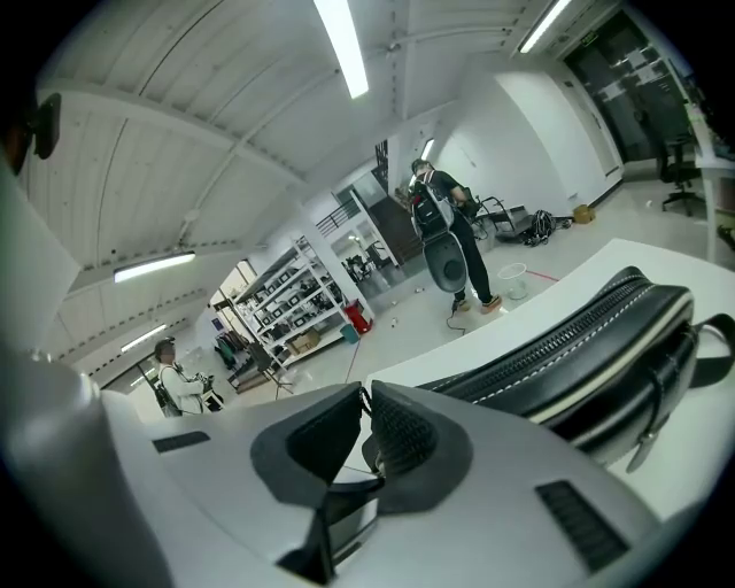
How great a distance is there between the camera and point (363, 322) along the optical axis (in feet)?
8.802

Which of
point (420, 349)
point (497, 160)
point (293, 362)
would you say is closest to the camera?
point (420, 349)

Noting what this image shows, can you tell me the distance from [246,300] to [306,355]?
5.366ft

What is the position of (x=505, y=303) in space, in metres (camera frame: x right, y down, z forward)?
(1.309, 0.052, 1.379)

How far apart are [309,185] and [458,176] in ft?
11.026

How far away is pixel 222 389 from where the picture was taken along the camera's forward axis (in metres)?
3.557

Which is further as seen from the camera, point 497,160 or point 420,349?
point 497,160

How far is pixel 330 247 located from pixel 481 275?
225.8cm

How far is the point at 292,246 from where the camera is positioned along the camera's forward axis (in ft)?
7.766

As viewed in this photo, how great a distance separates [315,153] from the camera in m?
2.041

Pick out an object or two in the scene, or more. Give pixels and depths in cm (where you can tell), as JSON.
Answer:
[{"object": "zipper", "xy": [574, 326]}, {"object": "person", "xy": [474, 255], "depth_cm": 133.7}]

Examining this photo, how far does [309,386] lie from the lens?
225.5 centimetres

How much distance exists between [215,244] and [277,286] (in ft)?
4.626

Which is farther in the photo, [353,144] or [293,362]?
[293,362]

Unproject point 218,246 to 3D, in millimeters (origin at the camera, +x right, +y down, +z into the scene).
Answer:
(-2619, -919, 2438)

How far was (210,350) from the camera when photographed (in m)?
3.734

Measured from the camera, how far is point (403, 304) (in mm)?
2792

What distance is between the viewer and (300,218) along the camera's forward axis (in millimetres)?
2655
